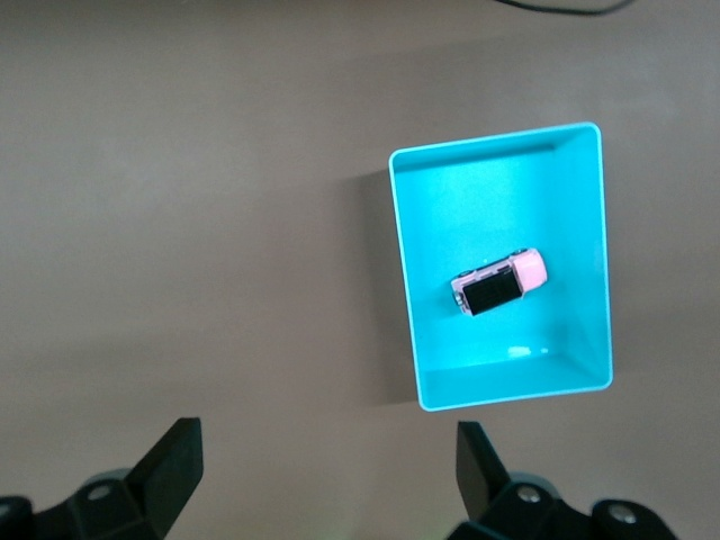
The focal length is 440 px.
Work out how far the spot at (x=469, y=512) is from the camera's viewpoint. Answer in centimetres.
13.1 centimetres
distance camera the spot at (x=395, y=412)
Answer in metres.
0.644 metres
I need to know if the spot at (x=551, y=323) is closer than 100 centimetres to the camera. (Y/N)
Y
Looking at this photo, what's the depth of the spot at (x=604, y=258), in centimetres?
50.9 centimetres
